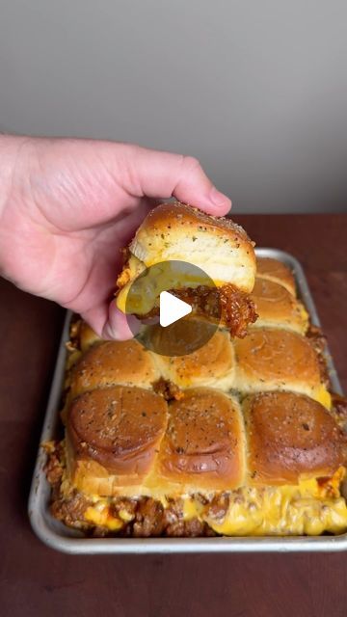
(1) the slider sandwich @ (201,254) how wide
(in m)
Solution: 0.063 metres
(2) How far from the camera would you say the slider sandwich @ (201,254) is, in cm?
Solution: 42.5 centimetres
